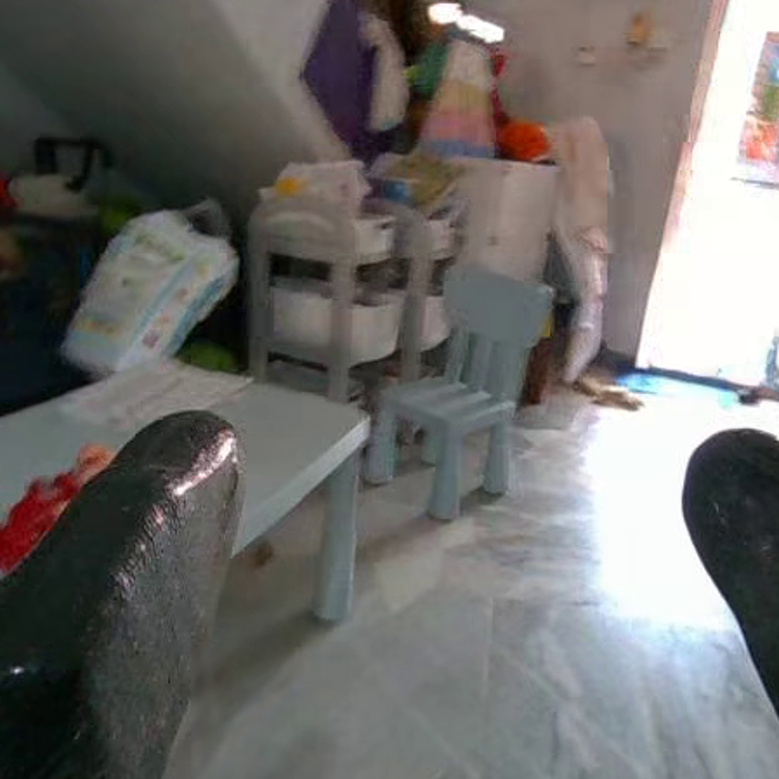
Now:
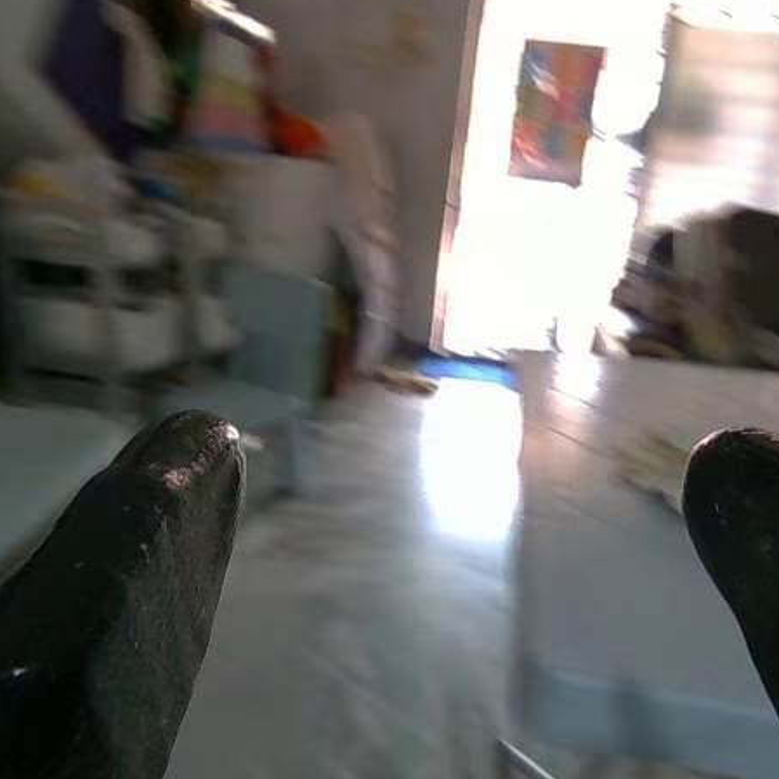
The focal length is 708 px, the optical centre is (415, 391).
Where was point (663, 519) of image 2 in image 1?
out of view
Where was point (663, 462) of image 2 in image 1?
out of view
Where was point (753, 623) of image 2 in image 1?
on the gripper
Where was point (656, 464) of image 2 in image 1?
out of view
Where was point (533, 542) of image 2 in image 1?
out of view
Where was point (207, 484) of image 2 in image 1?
on the gripper
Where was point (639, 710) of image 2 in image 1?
out of view
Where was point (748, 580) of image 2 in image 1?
on the gripper
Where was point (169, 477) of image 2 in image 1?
on the gripper
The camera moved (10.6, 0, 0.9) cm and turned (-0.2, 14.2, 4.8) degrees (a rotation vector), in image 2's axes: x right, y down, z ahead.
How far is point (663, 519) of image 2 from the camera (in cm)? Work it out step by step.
In image 1: out of view, so can't triangulate
Estimated depth ~ 53.2 cm
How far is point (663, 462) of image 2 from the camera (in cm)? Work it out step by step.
In image 1: out of view, so can't triangulate
Estimated depth ~ 58.7 cm
